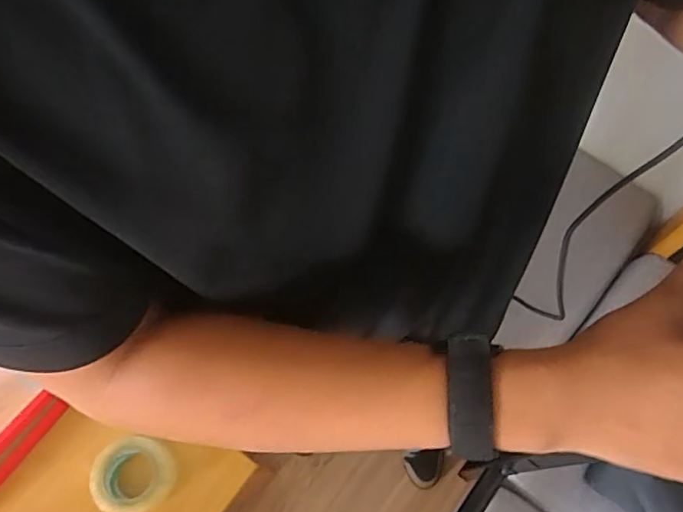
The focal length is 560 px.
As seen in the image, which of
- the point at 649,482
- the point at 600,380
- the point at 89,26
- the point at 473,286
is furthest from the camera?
the point at 649,482

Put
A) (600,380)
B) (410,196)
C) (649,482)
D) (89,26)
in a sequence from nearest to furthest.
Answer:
(89,26), (600,380), (410,196), (649,482)

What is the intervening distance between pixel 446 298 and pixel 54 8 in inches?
11.78

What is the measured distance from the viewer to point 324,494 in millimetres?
1324

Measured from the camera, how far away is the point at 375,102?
240 mm

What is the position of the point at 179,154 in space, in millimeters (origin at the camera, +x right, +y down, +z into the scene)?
(-60, -38, 214)

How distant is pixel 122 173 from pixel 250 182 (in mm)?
52

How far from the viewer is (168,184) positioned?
0.729 feet

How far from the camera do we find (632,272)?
1187 millimetres

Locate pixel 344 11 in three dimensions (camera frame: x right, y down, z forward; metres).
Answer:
(0.002, -0.089, 0.207)

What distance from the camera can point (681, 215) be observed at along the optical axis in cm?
113.1

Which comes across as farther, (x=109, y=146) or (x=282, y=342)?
(x=282, y=342)

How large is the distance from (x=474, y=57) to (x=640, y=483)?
955mm

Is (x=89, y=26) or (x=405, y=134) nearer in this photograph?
(x=89, y=26)

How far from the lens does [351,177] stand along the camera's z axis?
27.1 cm

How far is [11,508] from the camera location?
0.92m

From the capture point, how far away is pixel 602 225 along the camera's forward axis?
118.3cm

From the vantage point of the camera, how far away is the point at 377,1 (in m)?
0.21

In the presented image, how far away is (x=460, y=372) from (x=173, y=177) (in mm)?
160

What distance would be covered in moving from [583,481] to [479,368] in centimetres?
88.0

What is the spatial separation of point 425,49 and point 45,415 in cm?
95.7

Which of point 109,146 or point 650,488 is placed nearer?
point 109,146

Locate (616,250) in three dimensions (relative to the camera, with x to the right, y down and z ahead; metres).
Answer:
(0.603, -0.012, 1.192)
